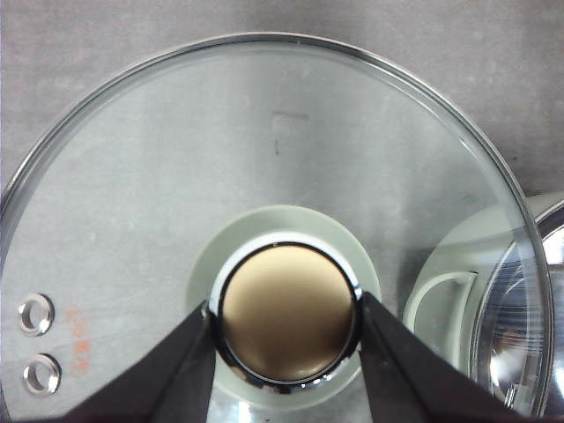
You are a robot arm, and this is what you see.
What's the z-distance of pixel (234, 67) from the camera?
411mm
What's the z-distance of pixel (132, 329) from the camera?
371mm
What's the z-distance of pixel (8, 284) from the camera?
374mm
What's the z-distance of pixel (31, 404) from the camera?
357mm
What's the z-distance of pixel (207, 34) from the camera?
415mm
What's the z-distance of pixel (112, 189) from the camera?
389mm
